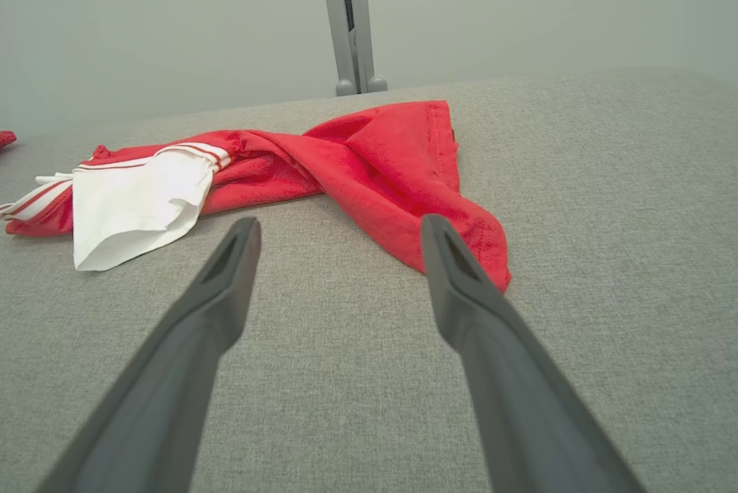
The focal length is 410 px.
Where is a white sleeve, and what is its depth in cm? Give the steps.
Location: (137, 202)
Edges: (73, 223), (206, 193)
Span in the image = √((206 − 73)² + (223 − 193)²) = 136 px
True span ≈ 11.5 cm
Distance = focal length × true span ÷ span in the image = 410 × 11.5 ÷ 136 = 34.7 cm
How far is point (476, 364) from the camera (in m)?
0.07
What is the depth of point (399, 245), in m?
0.28
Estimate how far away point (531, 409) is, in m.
0.06
